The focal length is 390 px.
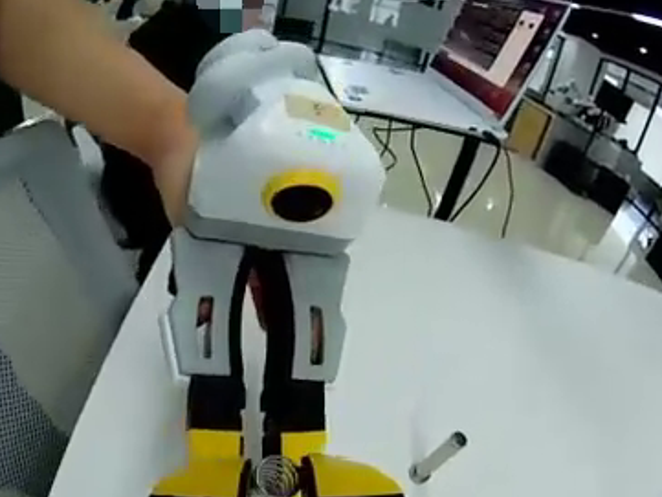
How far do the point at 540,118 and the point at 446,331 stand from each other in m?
5.044

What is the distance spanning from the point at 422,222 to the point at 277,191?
456 millimetres

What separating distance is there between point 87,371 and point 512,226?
9.604 feet

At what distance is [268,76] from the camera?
0.135 meters

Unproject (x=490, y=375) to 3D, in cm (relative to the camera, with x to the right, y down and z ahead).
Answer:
(16.2, 11.8, 34.8)

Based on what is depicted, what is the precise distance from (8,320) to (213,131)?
19.4cm

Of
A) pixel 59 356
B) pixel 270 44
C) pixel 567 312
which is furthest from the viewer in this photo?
pixel 567 312

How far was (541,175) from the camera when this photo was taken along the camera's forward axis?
14.193ft

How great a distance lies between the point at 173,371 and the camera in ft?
0.461

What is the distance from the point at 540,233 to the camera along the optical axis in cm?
279.9

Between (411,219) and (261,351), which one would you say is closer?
(261,351)

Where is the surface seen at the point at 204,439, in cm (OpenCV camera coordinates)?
(-4.7, 7.4, 13.1)

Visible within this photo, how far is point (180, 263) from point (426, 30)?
5588 millimetres

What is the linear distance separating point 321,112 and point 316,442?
13.1 cm

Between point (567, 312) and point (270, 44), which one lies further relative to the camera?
point (567, 312)

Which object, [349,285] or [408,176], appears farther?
[408,176]

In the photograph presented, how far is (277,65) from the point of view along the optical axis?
5.37 inches

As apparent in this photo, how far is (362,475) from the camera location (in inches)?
3.43

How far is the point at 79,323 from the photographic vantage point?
9.99 inches

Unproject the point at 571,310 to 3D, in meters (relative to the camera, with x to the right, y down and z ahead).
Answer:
(0.361, 0.079, 0.493)

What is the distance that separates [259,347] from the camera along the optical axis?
0.306 metres

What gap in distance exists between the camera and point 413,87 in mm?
645

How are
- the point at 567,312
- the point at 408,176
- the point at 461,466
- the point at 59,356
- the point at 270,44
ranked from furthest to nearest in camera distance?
1. the point at 408,176
2. the point at 567,312
3. the point at 461,466
4. the point at 59,356
5. the point at 270,44
